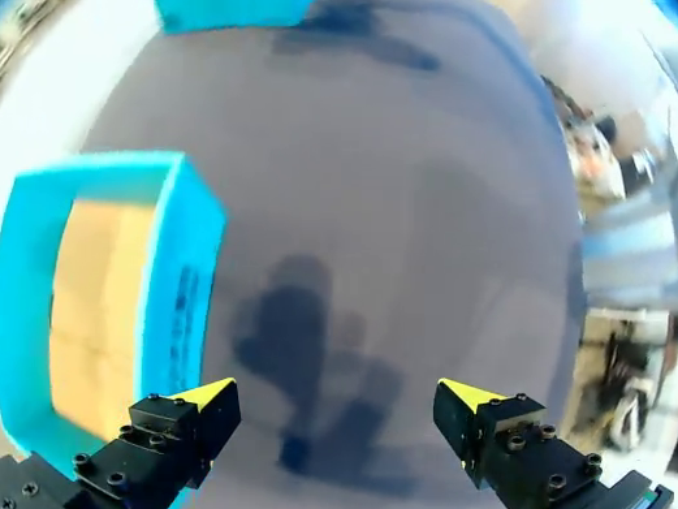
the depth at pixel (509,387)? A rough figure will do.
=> 33 cm or so.
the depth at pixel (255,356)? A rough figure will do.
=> 29 cm or so.
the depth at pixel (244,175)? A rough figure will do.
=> 33 cm or so.
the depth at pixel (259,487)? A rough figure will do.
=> 26 cm or so.
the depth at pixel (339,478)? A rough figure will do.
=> 27 cm or so.
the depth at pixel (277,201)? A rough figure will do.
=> 33 cm or so.
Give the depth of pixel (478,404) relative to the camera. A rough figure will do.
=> Depth: 8 cm.
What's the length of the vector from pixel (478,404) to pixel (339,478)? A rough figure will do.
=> 32 cm
